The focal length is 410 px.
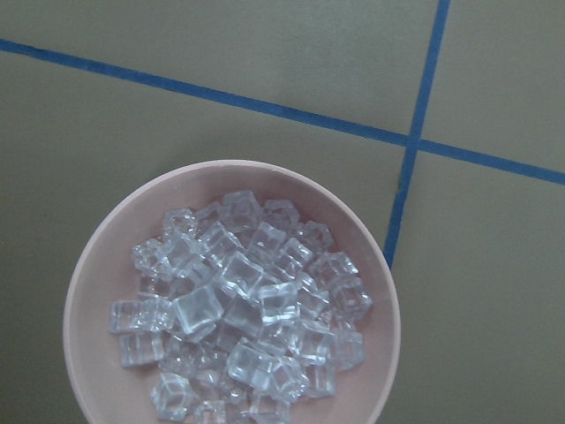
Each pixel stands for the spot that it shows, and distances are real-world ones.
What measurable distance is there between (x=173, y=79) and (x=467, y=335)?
33.3 cm

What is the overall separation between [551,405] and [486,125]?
0.795 ft

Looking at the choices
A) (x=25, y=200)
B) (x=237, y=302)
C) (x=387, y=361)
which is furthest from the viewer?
(x=25, y=200)

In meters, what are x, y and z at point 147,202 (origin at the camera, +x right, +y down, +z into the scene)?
(-0.088, -0.005, 0.266)

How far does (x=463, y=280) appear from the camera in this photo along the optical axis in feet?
1.135

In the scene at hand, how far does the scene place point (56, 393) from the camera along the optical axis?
1.108 feet

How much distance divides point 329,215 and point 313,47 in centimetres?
16.8

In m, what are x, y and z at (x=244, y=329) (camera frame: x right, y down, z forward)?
(-0.027, 0.083, 0.285)

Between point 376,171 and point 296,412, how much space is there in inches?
7.89

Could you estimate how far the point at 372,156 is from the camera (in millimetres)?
352

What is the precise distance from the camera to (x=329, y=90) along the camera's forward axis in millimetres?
355

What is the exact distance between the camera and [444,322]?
1.127 feet

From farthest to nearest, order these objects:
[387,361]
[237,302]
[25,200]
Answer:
1. [25,200]
2. [237,302]
3. [387,361]

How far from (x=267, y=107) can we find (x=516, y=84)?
0.719 ft

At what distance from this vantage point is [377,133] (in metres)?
0.353

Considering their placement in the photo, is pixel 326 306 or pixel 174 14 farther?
pixel 174 14

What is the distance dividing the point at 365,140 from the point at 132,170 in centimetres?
20.1

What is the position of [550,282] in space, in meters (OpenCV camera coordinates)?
(0.227, 0.061, 0.346)

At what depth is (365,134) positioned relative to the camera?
0.353 m

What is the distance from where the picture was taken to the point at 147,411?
286 millimetres

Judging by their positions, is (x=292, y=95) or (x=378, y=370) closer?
(x=378, y=370)

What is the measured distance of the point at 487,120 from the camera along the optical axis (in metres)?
0.355
